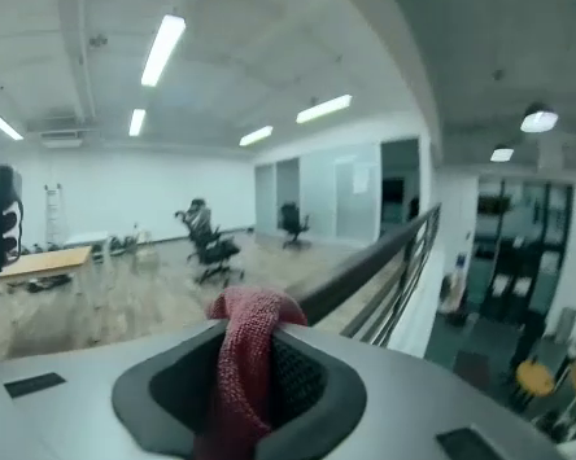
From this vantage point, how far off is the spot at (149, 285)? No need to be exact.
240cm.

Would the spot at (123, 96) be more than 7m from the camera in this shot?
Nope.

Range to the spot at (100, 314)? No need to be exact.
150cm.

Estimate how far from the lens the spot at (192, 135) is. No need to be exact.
575cm.

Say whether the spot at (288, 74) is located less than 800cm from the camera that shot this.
Yep.

